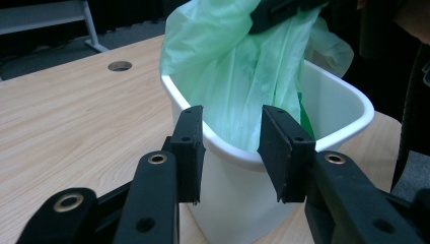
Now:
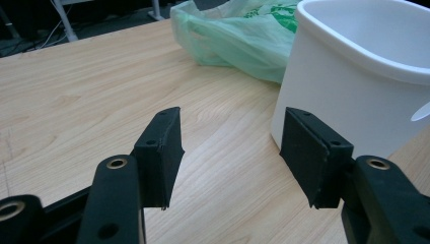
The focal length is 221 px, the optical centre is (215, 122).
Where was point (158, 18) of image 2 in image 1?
[97, 47]
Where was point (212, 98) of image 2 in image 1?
[121, 152]
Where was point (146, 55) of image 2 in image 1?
[47, 106]
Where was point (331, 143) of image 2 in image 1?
on the gripper
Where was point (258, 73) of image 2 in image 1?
hidden
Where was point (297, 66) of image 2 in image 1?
hidden
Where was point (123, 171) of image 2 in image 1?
on the gripper
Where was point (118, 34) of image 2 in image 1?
[14, 82]
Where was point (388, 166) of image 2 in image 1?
on the gripper
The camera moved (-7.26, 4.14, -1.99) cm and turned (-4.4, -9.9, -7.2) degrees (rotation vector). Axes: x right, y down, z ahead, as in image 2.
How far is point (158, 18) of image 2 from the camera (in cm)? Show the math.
Same point in image 1: (97, 47)
Lens distortion: small
Without the rotation = (97, 47) rotated by (4.4, 9.9, 7.2) degrees = (150, 22)
Parallax in x = 150 - 158 = -8 px, too small to triangulate
Depth by eye: about 201.6 cm
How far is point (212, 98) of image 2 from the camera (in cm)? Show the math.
Same point in image 1: (121, 152)
Lens distortion: small
Without the rotation = (121, 152) rotated by (4.4, 9.9, 7.2) degrees = (162, 125)
Parallax in x = 162 - 212 = -50 px
Pixels from centre = 162 - 215 = -53 px
Depth = (focal length * move right - pixels from centre * move ahead) / parallax = (221 * (-7.26) - (-53) * (-1.99)) / (-50) = (-1604.46 - 105.47) / (-50) = -1709.93 / (-50) = 34.2 cm
